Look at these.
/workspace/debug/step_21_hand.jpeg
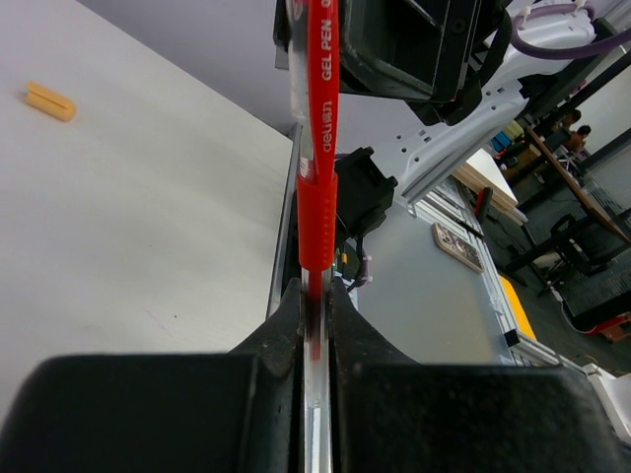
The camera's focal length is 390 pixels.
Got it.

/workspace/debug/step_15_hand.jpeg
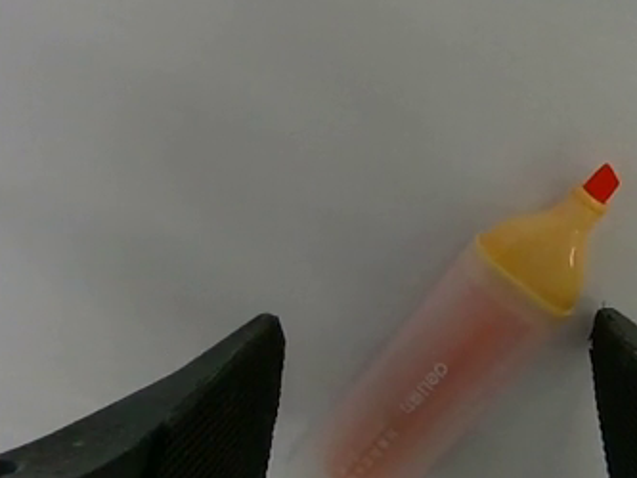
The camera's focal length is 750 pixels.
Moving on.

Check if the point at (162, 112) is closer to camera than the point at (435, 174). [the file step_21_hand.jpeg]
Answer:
Yes.
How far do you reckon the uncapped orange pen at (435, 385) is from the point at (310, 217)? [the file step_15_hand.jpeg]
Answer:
0.043 m.
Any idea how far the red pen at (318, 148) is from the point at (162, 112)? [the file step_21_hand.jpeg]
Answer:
0.501 m.
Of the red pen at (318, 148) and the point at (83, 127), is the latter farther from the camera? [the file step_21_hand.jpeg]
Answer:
Yes.
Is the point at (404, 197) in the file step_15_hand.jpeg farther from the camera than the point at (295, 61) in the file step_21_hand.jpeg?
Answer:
Yes.
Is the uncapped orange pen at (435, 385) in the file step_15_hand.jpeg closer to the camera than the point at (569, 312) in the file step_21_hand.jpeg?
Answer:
Yes.
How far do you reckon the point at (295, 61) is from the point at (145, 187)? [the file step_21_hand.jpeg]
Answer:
0.392 m.
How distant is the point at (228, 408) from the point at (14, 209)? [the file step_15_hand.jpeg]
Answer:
0.096 m.
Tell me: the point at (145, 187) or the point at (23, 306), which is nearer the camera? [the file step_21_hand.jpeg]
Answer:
The point at (23, 306).
